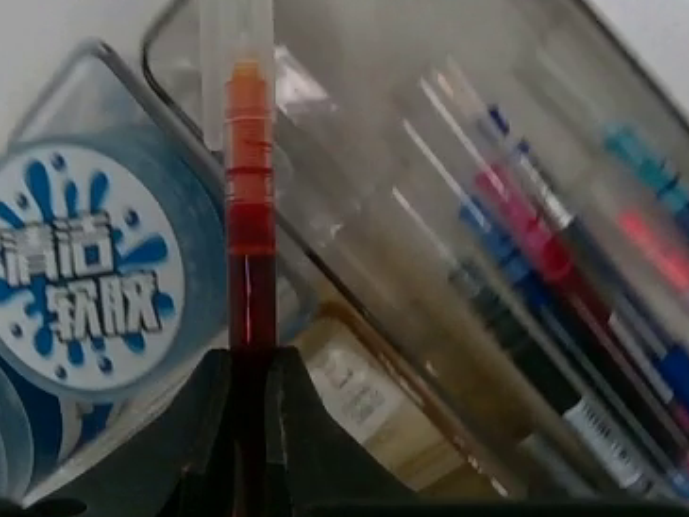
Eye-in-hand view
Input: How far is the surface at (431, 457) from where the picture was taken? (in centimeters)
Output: I'd estimate 23.4cm.
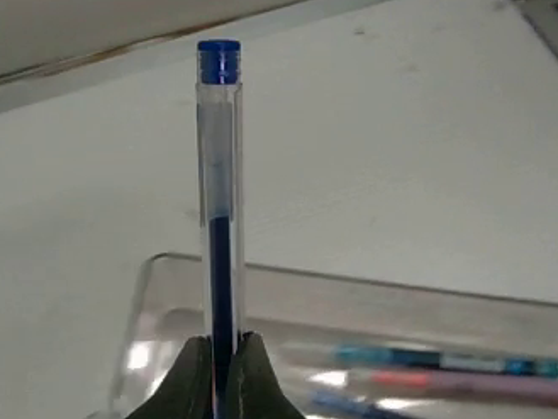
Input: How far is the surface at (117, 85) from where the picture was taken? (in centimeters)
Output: I'd estimate 43.4cm.
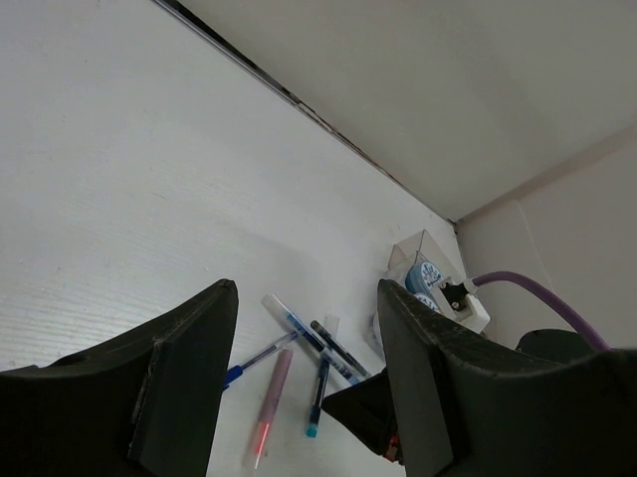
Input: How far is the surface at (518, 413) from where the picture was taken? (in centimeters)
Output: I'd estimate 4.9cm.
